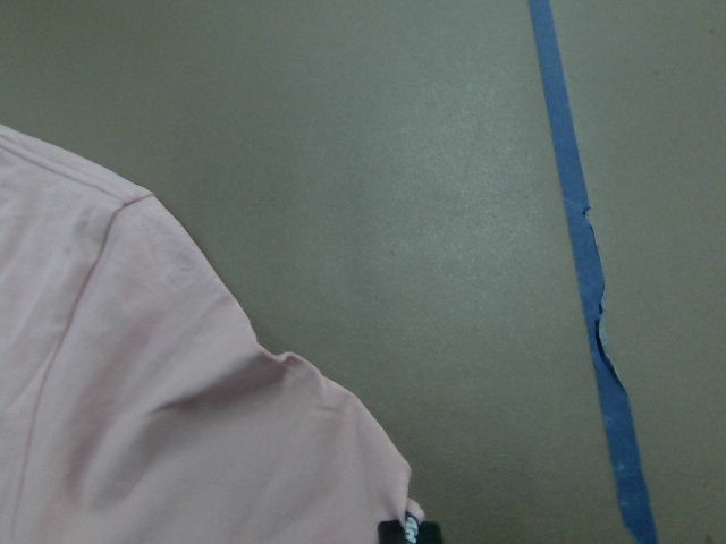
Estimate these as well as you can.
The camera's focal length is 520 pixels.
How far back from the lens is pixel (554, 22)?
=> Roughly 24.7 cm from the viewpoint.
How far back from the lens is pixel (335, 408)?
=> Roughly 18.8 cm from the viewpoint.
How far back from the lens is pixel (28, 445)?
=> Roughly 18.9 cm from the viewpoint.
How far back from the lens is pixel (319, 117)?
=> Roughly 23.5 cm from the viewpoint.
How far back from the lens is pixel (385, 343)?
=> Roughly 19.6 cm from the viewpoint.
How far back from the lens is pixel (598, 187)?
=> Roughly 21.4 cm from the viewpoint.
